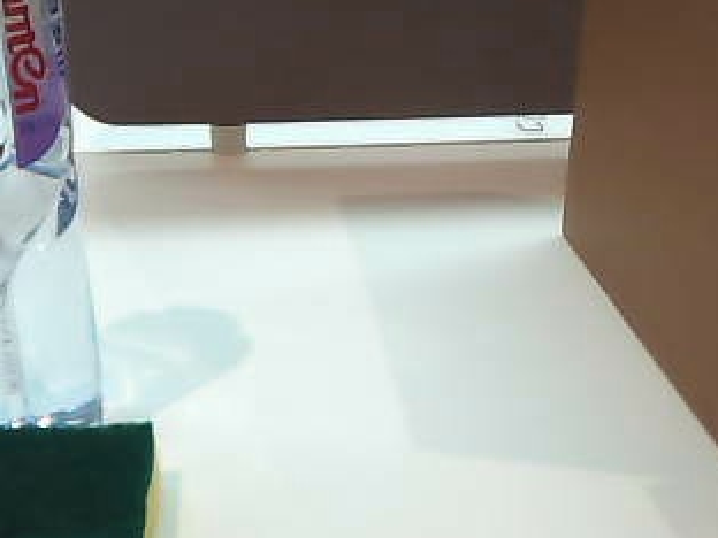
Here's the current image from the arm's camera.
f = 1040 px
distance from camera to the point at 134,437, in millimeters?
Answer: about 365 mm
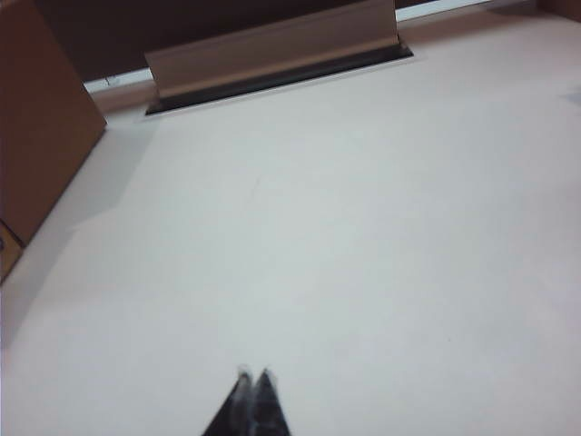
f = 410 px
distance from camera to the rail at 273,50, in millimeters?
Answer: about 619 mm
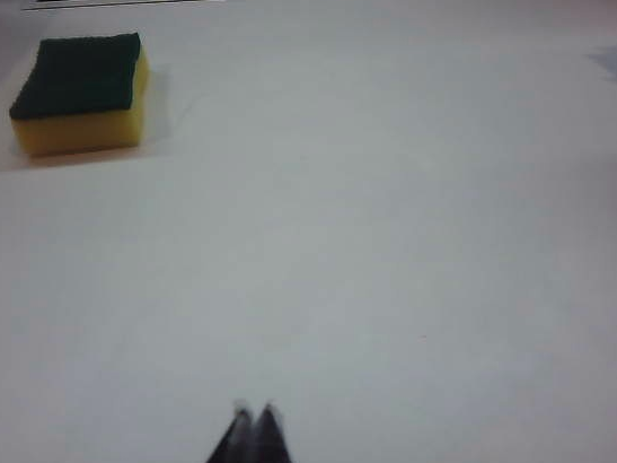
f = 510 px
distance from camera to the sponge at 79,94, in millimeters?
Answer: about 316 mm
